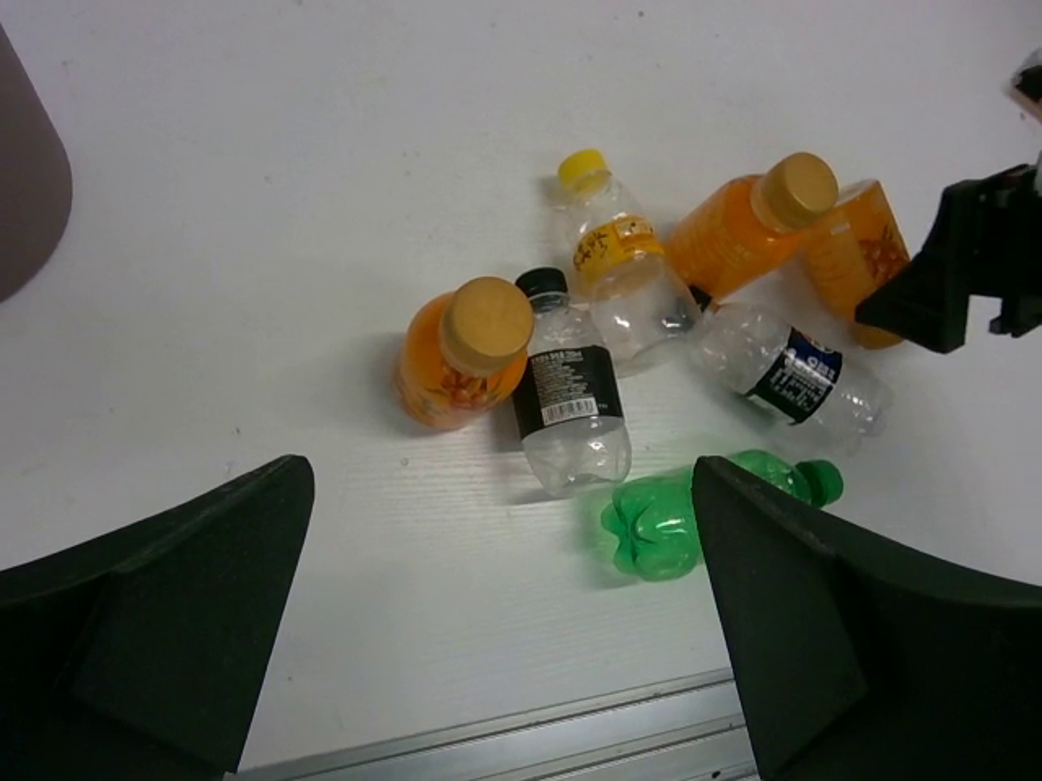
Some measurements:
### Width of the yellow-orange cap at pixel column 485, row 321 please.
A: 1.5in
B: 2.8in
A

### I want to know how far the black cap at pixel column 541, row 280 is from the camera.
A: 29.0in
B: 14.9in
C: 56.7in
B

